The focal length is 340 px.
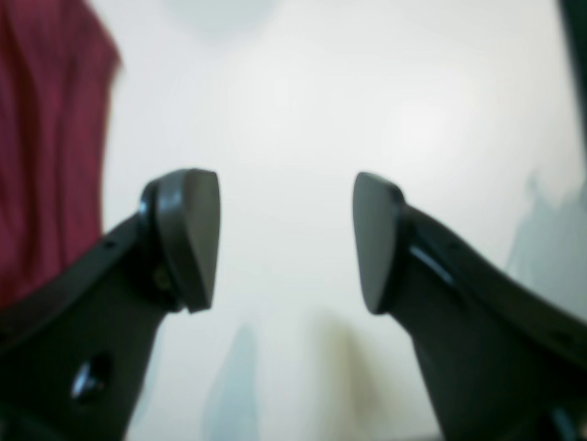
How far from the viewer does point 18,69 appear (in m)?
0.155

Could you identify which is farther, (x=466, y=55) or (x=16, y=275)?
(x=466, y=55)

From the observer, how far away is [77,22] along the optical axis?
16.5 cm

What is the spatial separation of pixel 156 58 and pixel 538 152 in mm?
270

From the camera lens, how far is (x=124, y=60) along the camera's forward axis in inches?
6.66

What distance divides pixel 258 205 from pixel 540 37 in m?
0.275

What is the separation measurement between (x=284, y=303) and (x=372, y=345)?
0.190ft

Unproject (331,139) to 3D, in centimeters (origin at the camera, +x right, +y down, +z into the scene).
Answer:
(2.2, -4.8, 20.1)

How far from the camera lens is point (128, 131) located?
0.166 metres

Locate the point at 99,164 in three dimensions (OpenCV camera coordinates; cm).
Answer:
(-9.4, -2.7, 16.0)

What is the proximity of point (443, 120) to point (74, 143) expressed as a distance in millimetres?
221

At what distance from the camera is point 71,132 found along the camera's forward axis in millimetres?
158

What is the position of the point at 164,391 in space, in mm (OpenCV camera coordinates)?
(-60, 80, 154)

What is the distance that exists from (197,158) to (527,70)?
10.34 inches

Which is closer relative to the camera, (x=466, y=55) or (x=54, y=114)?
(x=54, y=114)

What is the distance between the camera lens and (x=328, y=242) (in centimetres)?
19.1

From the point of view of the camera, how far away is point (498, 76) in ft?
0.826

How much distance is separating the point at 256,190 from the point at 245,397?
10.5 centimetres

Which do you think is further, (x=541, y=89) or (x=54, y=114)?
(x=541, y=89)

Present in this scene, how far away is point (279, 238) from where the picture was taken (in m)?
0.182

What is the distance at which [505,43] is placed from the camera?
10.21 inches
